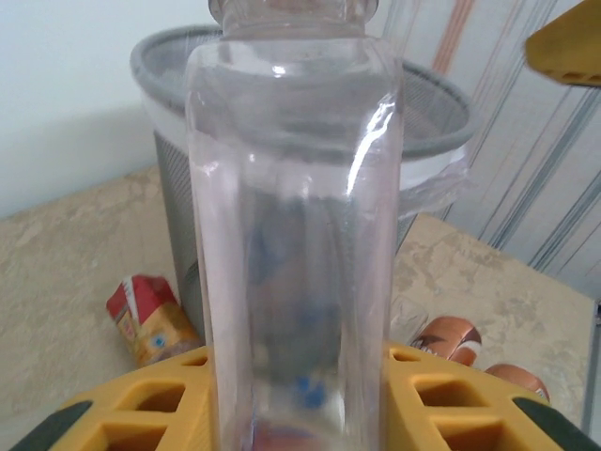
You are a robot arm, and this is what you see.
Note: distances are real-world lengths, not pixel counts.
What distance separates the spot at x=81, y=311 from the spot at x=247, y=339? ~41.3 centimetres
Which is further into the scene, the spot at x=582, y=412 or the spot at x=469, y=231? the spot at x=469, y=231
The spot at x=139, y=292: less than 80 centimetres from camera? yes
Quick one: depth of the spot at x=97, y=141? ~56.9 centimetres
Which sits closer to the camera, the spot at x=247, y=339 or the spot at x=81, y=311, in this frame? the spot at x=247, y=339
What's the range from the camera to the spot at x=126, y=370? ~36.3 centimetres
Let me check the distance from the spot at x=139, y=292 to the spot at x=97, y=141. ~32.7 centimetres
